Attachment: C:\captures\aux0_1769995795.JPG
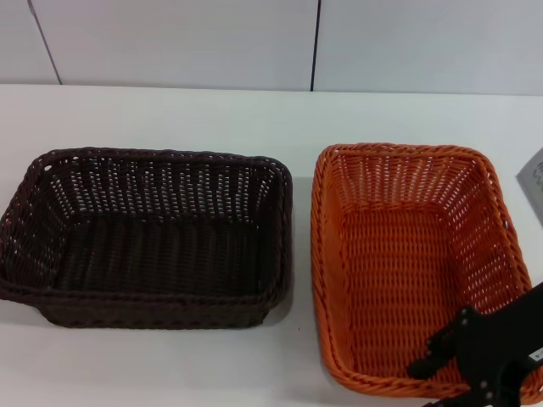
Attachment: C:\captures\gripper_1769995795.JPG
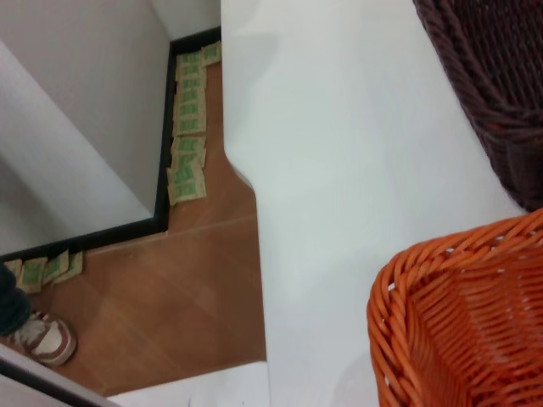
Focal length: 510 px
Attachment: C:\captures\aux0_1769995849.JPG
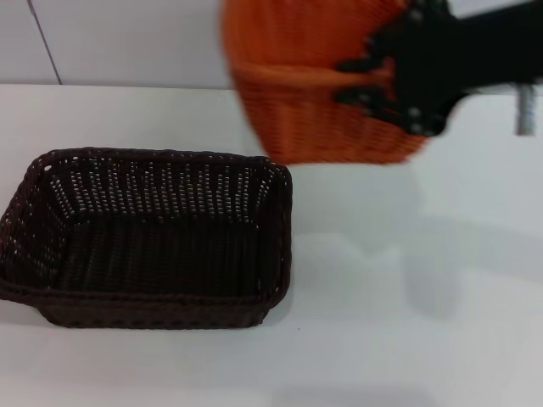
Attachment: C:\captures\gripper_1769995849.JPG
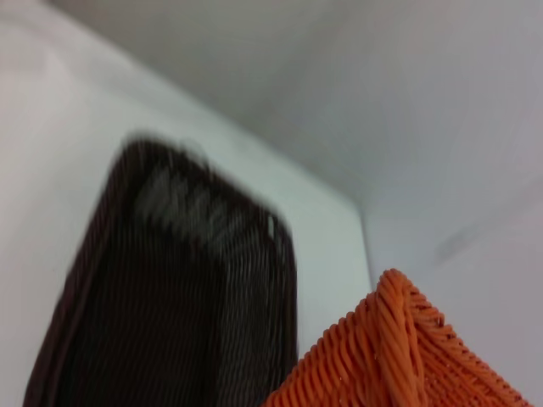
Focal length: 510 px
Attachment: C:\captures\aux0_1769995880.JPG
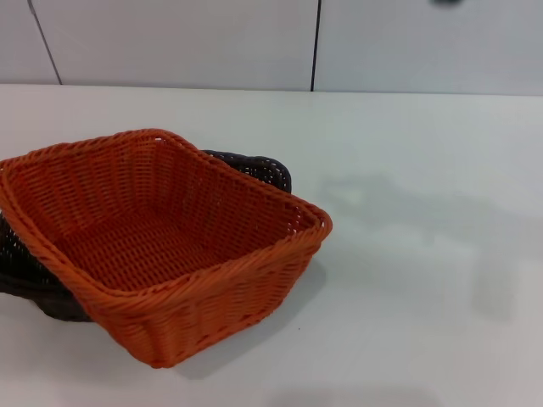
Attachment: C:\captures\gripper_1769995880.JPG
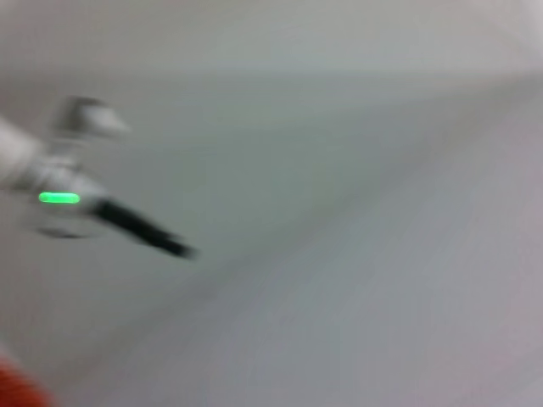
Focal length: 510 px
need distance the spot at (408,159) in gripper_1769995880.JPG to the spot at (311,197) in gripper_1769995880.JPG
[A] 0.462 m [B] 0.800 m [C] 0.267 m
[C] 0.267 m
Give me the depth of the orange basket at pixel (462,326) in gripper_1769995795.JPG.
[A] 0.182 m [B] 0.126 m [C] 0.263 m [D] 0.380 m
[C] 0.263 m
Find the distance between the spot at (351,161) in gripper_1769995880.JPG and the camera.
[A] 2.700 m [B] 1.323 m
[B] 1.323 m
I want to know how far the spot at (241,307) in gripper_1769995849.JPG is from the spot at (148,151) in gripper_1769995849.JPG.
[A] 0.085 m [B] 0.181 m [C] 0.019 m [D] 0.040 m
[B] 0.181 m
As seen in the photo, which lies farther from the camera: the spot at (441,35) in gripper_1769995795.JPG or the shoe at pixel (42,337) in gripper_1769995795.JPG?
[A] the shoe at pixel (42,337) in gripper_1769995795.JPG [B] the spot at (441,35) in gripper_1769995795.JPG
[A] the shoe at pixel (42,337) in gripper_1769995795.JPG
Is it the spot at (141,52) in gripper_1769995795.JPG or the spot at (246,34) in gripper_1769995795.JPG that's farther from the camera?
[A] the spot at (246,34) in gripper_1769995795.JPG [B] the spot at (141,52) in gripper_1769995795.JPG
[B] the spot at (141,52) in gripper_1769995795.JPG
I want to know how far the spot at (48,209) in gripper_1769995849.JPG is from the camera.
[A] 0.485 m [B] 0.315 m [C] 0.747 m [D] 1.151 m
[A] 0.485 m
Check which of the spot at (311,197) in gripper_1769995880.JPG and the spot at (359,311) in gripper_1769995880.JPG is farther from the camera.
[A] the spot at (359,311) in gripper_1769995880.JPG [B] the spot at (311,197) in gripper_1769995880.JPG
[B] the spot at (311,197) in gripper_1769995880.JPG
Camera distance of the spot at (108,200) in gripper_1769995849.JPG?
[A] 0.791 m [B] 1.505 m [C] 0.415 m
[C] 0.415 m
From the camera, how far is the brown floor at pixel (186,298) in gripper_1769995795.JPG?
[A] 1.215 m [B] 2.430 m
[A] 1.215 m
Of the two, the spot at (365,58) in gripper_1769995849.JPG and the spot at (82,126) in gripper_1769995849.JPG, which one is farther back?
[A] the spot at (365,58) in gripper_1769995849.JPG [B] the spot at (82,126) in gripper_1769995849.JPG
[A] the spot at (365,58) in gripper_1769995849.JPG
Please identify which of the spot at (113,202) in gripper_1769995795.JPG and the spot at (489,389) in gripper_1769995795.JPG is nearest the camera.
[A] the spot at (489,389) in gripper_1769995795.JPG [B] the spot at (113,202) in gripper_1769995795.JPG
[A] the spot at (489,389) in gripper_1769995795.JPG
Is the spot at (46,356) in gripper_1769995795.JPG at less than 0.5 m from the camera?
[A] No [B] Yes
[A] No
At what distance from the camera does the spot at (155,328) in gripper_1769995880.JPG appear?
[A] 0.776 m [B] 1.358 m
[B] 1.358 m
